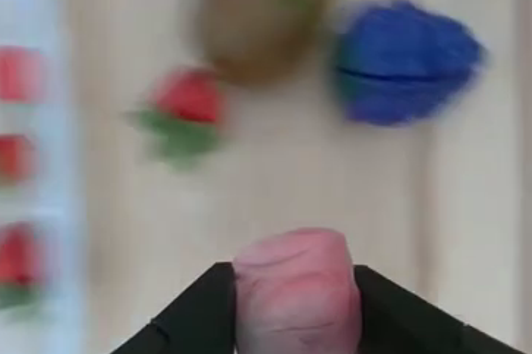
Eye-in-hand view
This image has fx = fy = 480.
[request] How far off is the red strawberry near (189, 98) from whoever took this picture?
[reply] 18.6 centimeters
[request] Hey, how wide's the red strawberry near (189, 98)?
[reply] 2.3 centimeters
